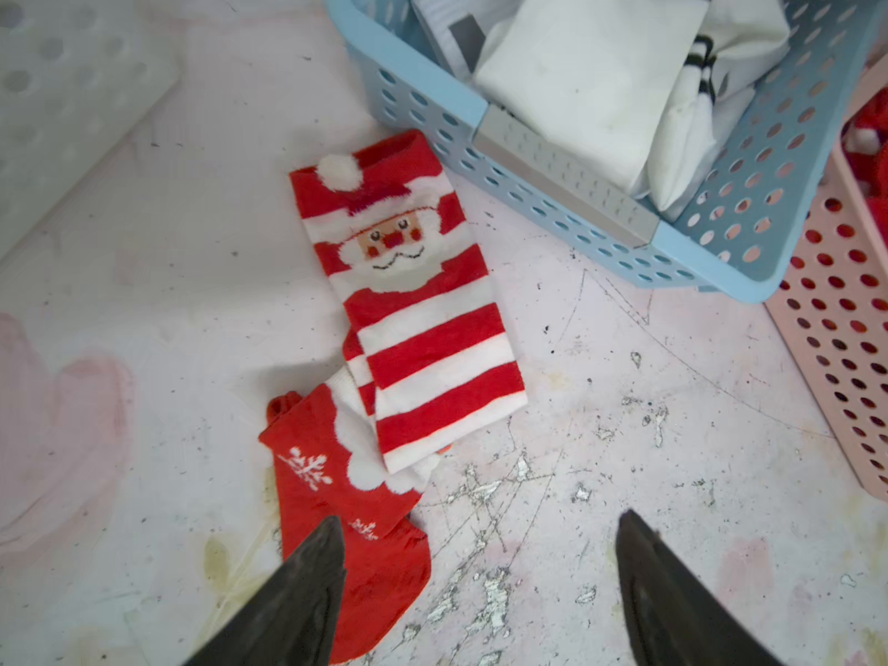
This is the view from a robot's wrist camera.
Query: Estimate the distance between the fingertips and the red snowflake sock near x=336, y=478. A rough figure will do.
Result: 110 mm.
Query: What do the fingertips have to move, sideways, up/down and forward/back, to reach the red-and-white striped Santa sock near x=416, y=323? A rough figure will do.
Result: 32 mm to the left, 5 mm up, 103 mm forward.
